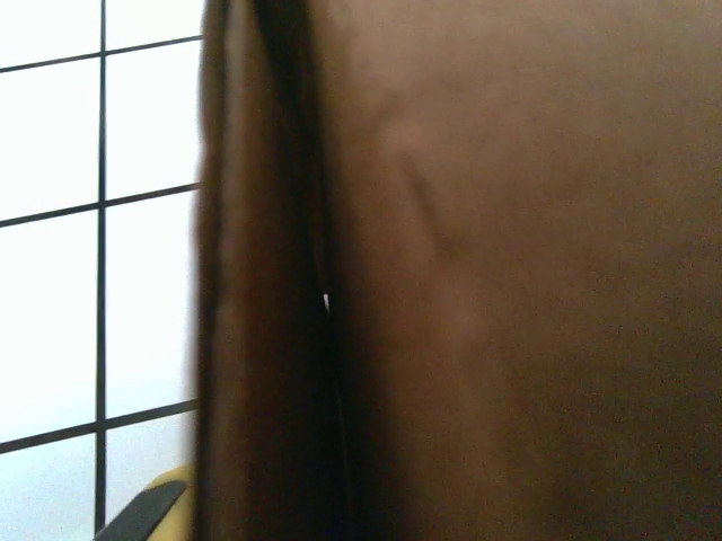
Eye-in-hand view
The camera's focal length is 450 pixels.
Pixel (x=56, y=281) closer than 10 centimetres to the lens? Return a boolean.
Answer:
False
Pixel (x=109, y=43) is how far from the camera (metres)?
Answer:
Maybe 0.248 metres.
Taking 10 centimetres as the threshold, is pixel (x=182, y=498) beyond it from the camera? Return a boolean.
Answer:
False
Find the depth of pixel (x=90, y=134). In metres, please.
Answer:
It's 0.223 metres away.
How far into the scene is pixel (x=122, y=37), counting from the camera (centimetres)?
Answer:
Its depth is about 24.9 centimetres.
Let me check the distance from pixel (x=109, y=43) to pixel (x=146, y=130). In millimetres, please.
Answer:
Best guess: 70 millimetres.
